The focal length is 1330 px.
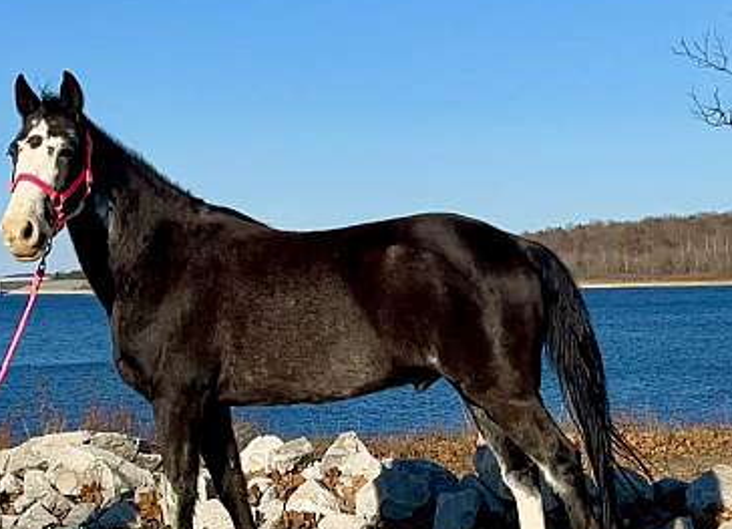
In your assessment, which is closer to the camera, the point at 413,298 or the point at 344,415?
the point at 413,298

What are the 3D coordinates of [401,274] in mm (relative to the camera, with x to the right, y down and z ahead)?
(174, 50, 6565)

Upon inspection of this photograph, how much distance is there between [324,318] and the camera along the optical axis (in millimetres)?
6638

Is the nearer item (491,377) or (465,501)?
(491,377)

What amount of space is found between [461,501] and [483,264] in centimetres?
244

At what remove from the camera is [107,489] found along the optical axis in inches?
387

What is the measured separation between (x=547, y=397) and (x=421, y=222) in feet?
54.7

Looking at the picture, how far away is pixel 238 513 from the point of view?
710 centimetres

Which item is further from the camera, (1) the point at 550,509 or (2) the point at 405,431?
(2) the point at 405,431

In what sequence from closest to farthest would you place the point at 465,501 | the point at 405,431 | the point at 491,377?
the point at 491,377 → the point at 465,501 → the point at 405,431

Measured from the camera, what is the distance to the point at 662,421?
62.0ft

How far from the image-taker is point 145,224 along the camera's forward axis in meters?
6.96

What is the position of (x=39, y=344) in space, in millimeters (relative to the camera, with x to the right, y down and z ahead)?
(-16602, 4089, 67055)

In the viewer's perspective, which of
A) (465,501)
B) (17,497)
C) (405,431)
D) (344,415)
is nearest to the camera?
(465,501)

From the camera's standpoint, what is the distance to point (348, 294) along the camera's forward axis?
262 inches

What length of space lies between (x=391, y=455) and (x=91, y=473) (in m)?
3.86

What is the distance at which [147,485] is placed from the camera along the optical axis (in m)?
9.87

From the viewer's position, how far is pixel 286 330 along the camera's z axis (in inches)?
263

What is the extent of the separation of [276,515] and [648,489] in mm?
2449

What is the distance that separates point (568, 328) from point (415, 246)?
91 cm

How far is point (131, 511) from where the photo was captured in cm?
935

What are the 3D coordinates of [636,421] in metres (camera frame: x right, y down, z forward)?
(3.48, 2.02, 17.18)

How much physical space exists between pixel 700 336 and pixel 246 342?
49.4 meters
